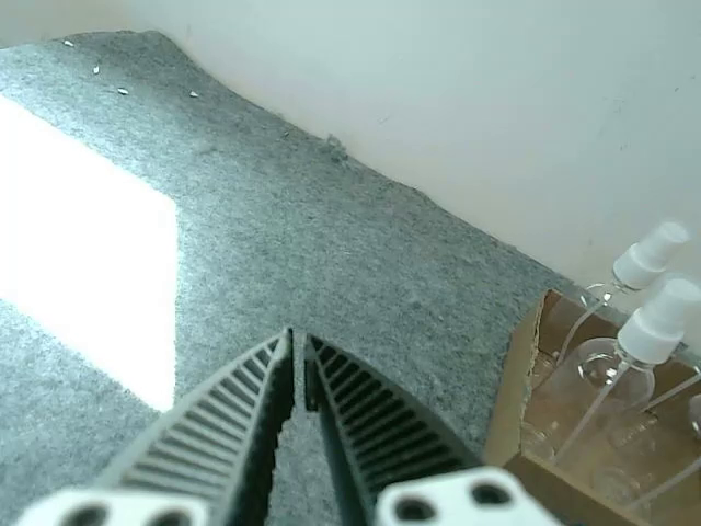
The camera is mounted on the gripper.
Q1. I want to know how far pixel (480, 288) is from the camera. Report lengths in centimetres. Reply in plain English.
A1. 40.6 centimeters from the camera.

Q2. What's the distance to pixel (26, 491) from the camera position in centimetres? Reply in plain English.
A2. Somewhere near 20.9 centimeters.

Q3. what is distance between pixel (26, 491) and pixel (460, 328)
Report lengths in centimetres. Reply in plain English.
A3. About 27.4 centimeters apart.

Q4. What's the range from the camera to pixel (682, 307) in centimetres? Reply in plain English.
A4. 22.6 centimeters or so.

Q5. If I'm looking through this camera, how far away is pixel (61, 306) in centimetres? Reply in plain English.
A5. Its depth is about 28.0 centimeters.

